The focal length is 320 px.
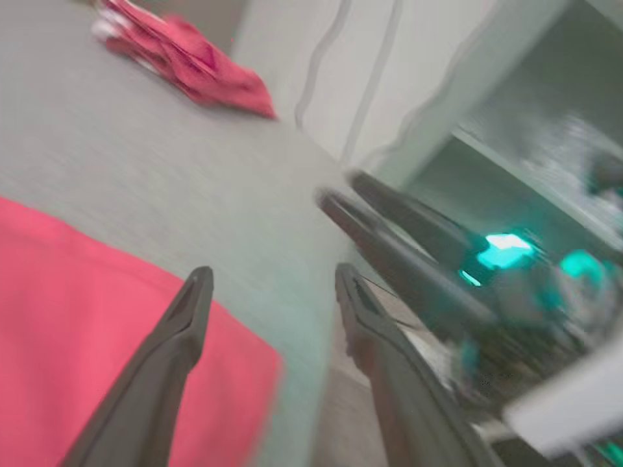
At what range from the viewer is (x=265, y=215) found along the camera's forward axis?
0.275m

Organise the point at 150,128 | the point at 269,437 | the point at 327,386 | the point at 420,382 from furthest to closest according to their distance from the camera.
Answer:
the point at 150,128 → the point at 327,386 → the point at 269,437 → the point at 420,382

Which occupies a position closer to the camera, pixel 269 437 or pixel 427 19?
pixel 269 437

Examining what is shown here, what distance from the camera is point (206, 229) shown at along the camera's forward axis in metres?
0.223

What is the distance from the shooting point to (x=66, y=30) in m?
0.299

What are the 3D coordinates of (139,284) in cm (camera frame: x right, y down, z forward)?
(-8.7, 2.6, 15.1)

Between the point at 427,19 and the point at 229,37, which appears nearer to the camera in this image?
the point at 427,19

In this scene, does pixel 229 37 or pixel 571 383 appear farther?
pixel 229 37

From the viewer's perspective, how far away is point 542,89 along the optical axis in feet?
2.179

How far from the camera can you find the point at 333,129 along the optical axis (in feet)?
2.813

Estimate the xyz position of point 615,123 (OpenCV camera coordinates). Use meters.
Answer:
(0.585, -0.212, 0.659)

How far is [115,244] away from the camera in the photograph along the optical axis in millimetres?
172

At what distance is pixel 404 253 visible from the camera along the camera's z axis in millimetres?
128

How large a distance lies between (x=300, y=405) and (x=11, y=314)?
0.532 feet

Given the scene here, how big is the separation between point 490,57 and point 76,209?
2.322 feet

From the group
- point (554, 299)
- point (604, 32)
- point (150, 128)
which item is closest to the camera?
point (554, 299)

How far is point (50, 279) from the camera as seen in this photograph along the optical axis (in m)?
0.124

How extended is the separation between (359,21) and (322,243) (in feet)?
2.145

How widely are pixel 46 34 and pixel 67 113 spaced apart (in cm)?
14.1

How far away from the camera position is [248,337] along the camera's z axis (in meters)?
0.188

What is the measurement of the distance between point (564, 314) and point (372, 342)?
78mm

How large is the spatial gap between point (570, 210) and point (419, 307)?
0.780 metres

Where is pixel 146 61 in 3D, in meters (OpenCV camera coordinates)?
(-0.173, -0.182, 0.318)
